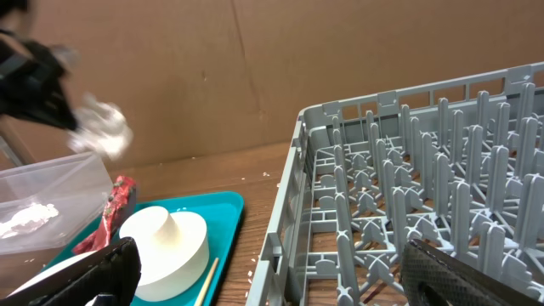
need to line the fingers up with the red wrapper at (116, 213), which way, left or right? left
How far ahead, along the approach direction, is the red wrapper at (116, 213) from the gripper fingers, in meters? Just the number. 0.288
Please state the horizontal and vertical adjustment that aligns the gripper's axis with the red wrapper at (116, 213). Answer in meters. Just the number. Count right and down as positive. -0.250, 0.204
